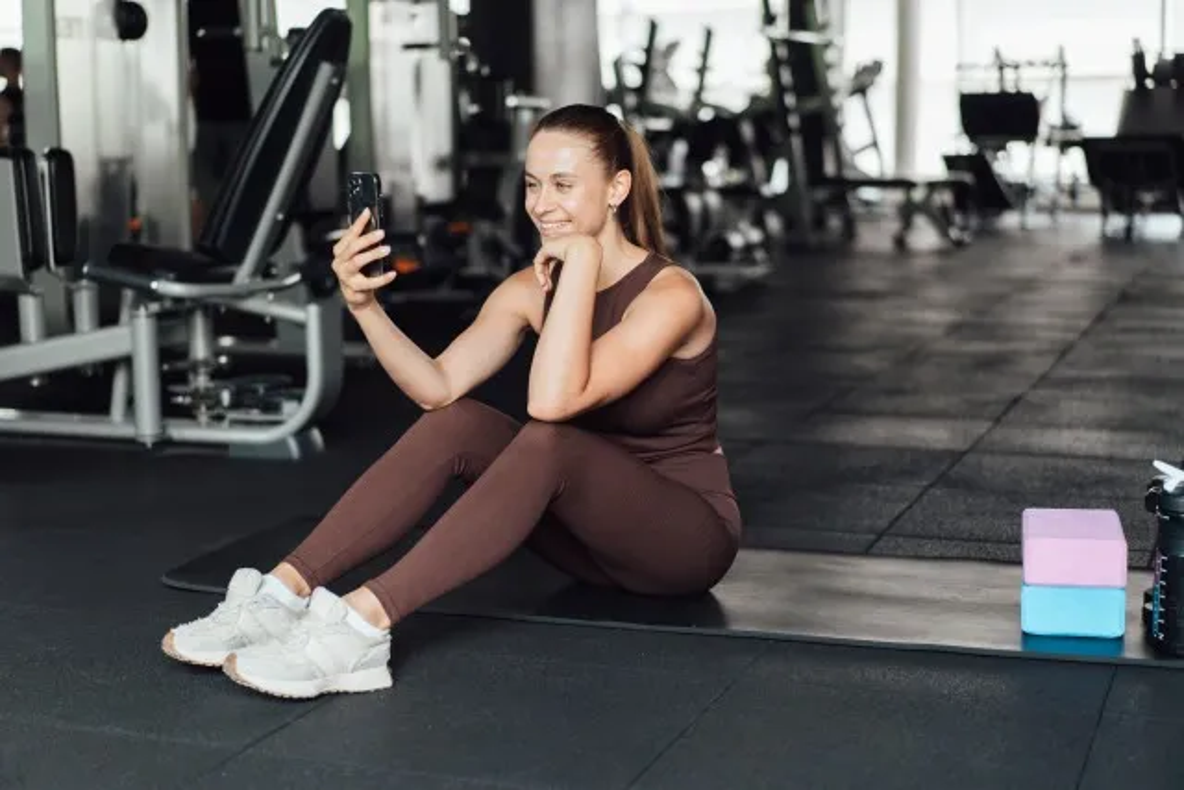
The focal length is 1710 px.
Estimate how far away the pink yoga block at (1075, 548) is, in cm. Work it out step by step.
Opposite edges: (1021, 548), (1127, 548)
Actual span ≈ 13.8 cm
Span in pixels = 1127 − 1021 = 106 px
Depth = focal length × actual span / span in pixels = 1710 × 13.8 / 106 = 222.6 cm
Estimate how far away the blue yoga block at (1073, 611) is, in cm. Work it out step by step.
Opposite edges: (1020, 609), (1125, 613)
Actual span ≈ 13.8 cm
Span in pixels = √((1125 − 1020)² + (613 − 609)²) = 105 px
Depth = focal length × actual span / span in pixels = 1710 × 13.8 / 105 = 224.7 cm
